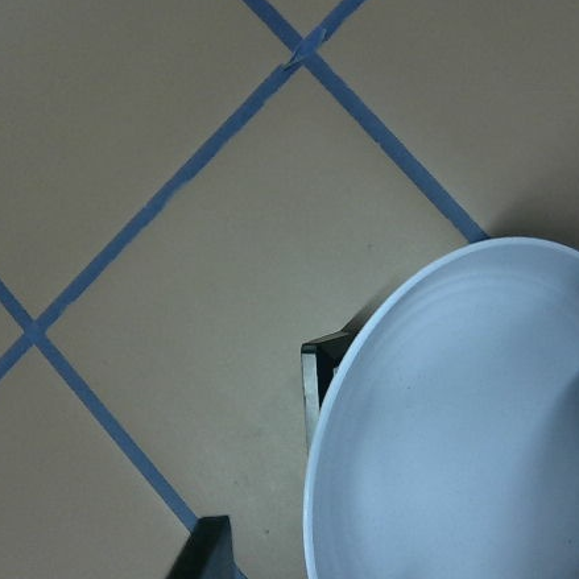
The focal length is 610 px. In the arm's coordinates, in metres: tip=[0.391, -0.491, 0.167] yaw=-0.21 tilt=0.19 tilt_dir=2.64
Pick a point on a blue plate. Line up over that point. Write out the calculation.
Blue plate: at (496, 438)
Where the gripper would land: (442, 422)
Error right in the picture: about 0.024 m
Error up in the picture: about -0.010 m
Picture right, in the arm's axes = (cos(yaw), sin(yaw)) = (cos(-0.21), sin(-0.21)) = (0.978, -0.208)
Picture up, in the arm's axes = (-sin(yaw), cos(yaw)) = (0.208, 0.978)
Move = error right * picture right + error up * picture up = 0.024 * (0.978, -0.208) + (-0.010) * (0.208, 0.978) = (0.021, -0.015) m
Goal = tip + move = (0.391, -0.491) + (0.021, -0.015) = (0.412, -0.506) m
Length of the move = sqrt(0.021^2 + (-0.015)^2) = 0.026 m
Lined up to begin with (within 0.02 m)? 0.026 >= 0.02, so no
